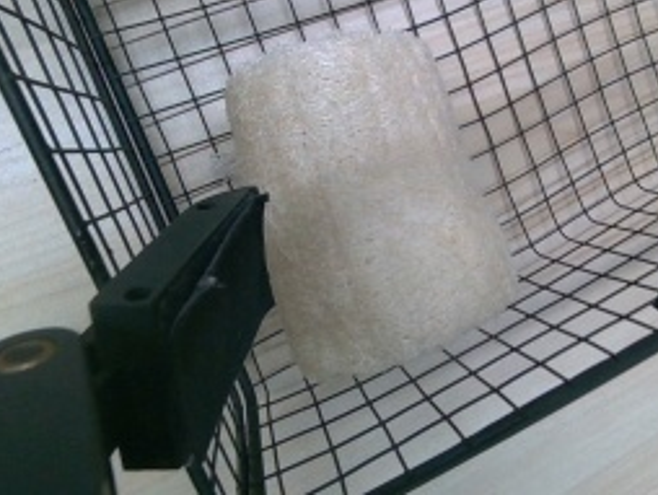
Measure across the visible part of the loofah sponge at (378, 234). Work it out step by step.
Real size ≈ 7.6 cm
Endpoints: (311, 41), (419, 352)
Size in pixels = √((419 − 311)² + (352 − 41)²) = 329 px
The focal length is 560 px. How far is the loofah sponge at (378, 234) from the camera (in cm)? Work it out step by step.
Distance from the camera = focal length × real size / size in pixels = 560 × 7.6 / 329 = 12.9 cm
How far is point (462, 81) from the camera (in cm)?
20.4
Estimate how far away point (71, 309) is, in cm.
16.5
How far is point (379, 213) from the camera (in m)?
0.130
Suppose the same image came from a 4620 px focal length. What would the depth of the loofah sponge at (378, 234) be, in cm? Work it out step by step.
Distance from the camera = focal length × real size / size in pixels = 4620 × 7.6 / 329 = 106.7 cm
